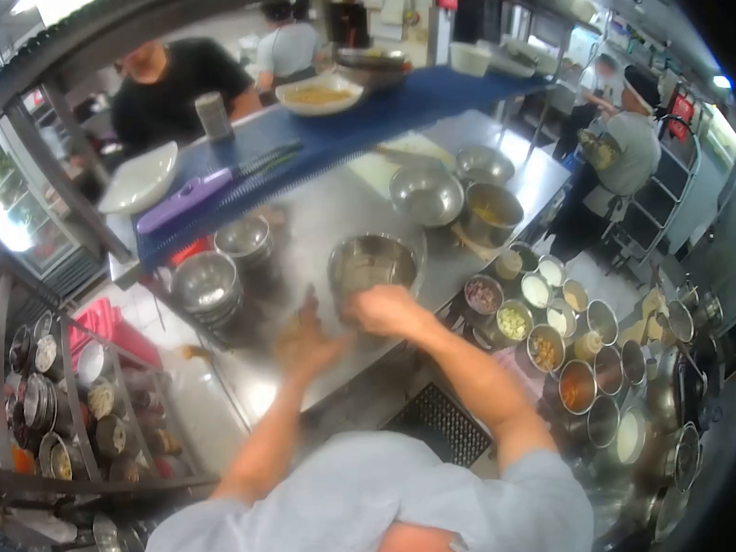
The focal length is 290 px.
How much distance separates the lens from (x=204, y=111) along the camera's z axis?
384 millimetres

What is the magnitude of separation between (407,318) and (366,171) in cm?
60.5

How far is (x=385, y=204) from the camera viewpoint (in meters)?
0.88

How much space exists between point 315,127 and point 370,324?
34.3 cm

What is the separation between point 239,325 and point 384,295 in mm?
512

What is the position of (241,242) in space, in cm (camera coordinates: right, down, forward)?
(-34.6, -9.3, 73.7)

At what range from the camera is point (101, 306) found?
913 millimetres

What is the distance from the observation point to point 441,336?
382 millimetres

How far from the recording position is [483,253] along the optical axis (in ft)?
2.73

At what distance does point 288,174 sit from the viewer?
41.6 centimetres

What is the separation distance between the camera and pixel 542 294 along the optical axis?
768mm

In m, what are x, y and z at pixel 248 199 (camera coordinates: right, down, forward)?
(-0.175, -0.116, 0.393)

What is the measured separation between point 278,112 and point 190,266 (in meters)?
0.40

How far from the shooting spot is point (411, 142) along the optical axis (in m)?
1.06

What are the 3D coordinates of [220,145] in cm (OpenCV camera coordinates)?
(-26.1, -24.3, 43.7)

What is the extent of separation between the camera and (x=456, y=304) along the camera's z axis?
0.81 metres

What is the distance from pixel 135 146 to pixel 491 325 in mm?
1175
